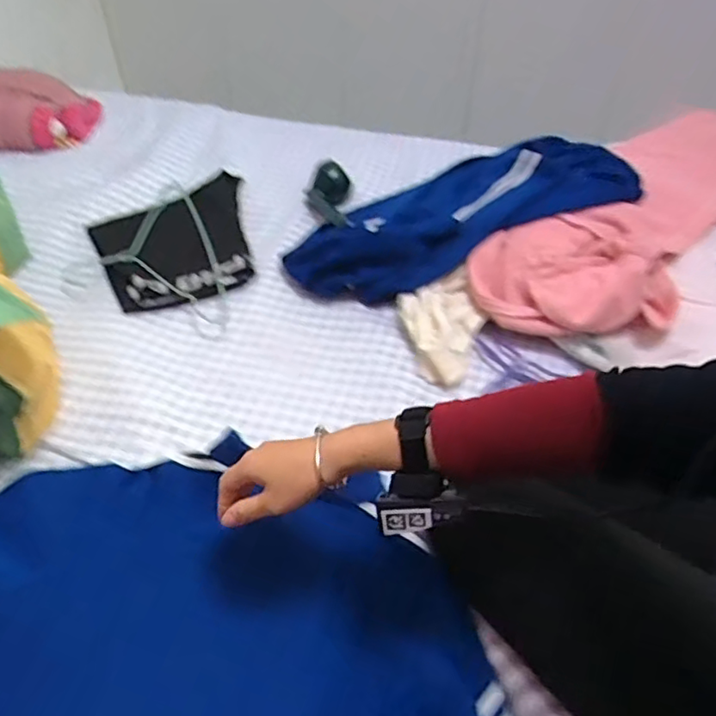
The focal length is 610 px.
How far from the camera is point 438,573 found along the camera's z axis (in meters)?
0.613

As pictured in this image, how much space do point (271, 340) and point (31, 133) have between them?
66.2 centimetres

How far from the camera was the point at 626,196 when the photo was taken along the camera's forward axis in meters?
0.905

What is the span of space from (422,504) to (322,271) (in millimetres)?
505

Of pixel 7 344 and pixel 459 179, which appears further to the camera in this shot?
pixel 459 179

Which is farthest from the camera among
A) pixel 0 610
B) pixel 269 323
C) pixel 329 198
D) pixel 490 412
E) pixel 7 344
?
pixel 329 198

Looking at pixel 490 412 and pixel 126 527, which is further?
pixel 126 527

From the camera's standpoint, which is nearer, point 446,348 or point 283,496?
point 283,496

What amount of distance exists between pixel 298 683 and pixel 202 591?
0.126m

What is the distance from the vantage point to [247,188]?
107.5cm

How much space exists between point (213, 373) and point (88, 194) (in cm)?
47.7

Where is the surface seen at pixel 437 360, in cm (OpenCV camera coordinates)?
(10.4, 0.3, 80.1)

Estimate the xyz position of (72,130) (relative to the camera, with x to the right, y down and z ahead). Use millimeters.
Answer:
(-543, -433, 1168)

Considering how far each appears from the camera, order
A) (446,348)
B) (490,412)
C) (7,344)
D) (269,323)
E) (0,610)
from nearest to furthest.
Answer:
(490,412) → (0,610) → (7,344) → (446,348) → (269,323)

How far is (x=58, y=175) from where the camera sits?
1093 millimetres

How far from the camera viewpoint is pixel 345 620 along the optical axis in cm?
59.0

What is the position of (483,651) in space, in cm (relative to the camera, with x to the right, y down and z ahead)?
(11.6, 27.3, 56.9)

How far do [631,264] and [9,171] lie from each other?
103.2 cm

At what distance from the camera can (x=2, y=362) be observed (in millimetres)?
608

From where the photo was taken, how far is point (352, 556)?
24.81 inches

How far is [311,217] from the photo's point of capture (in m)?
1.047

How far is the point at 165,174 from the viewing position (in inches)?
43.55

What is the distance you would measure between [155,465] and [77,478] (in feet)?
0.278
